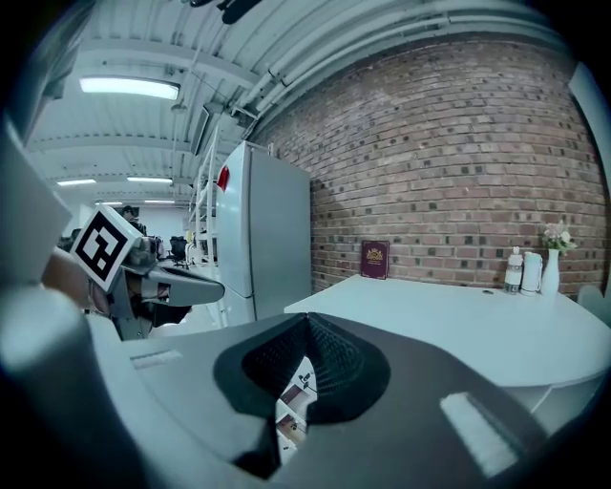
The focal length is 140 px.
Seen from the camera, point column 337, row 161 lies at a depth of 0.950 meters.
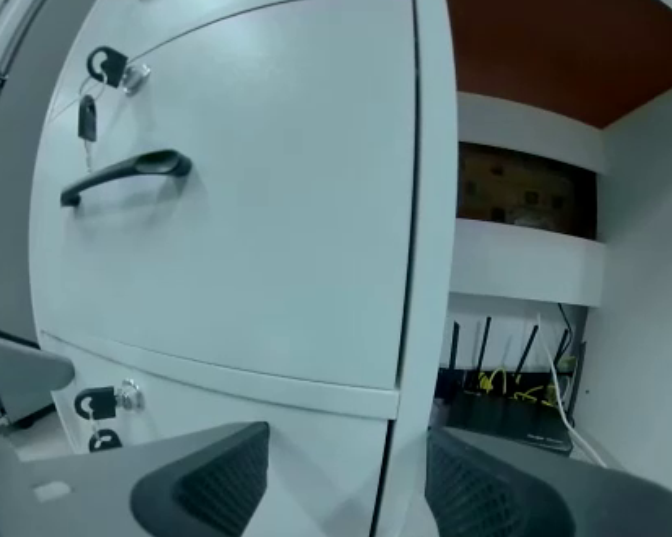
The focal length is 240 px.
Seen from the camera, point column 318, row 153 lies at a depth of 0.088 meters.
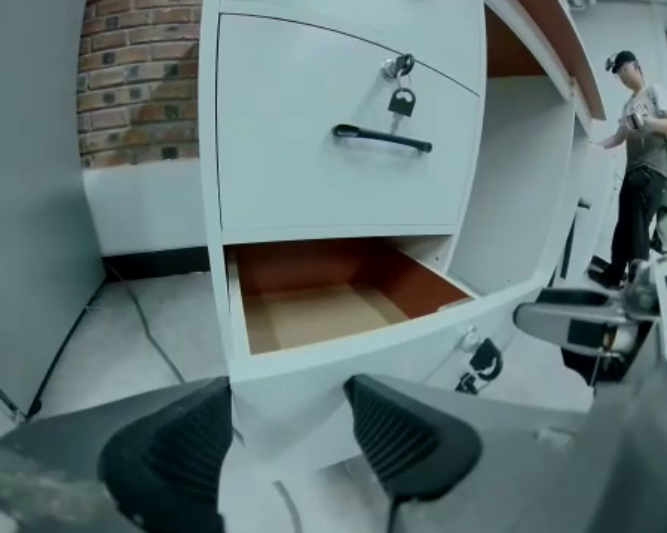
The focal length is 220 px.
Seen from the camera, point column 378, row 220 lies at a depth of 0.234 meters.
